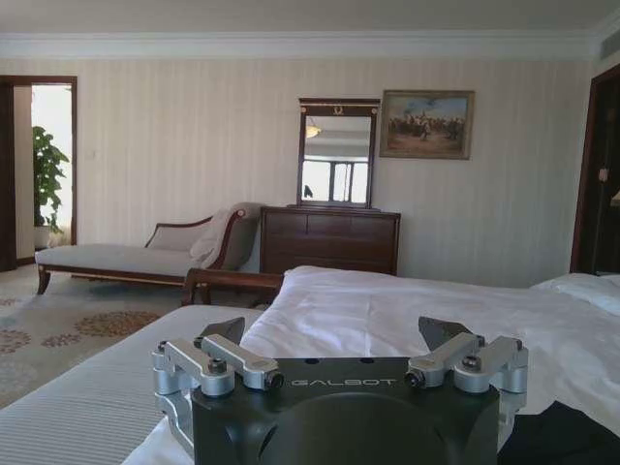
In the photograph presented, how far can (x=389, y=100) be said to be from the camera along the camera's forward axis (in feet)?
11.322

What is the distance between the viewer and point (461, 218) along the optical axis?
3.465m

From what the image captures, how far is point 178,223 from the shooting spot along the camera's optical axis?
150.23 inches

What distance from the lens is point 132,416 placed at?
80.0 centimetres

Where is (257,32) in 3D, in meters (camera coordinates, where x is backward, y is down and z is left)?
(-3.506, -1.898, 0.510)

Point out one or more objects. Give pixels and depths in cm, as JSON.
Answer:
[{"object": "T-shirt", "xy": [561, 436], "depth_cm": 39.4}, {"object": "dresser", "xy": [330, 239], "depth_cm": 314.0}]

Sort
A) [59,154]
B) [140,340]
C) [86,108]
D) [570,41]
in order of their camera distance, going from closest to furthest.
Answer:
[140,340] < [570,41] < [86,108] < [59,154]

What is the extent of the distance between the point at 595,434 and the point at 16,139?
525.0 cm

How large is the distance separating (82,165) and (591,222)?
4.808 m

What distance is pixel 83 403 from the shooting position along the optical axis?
83.4 cm

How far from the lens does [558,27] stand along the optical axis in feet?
10.377

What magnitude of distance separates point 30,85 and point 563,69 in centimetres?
517.9

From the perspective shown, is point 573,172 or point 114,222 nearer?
point 573,172

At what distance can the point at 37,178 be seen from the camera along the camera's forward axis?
4361 mm

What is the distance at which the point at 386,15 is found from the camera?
10.158 ft

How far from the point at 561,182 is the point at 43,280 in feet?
15.119

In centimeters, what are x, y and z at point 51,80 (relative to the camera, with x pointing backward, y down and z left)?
(-386.1, -160.3, 266.6)

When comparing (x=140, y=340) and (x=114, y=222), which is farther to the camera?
(x=114, y=222)
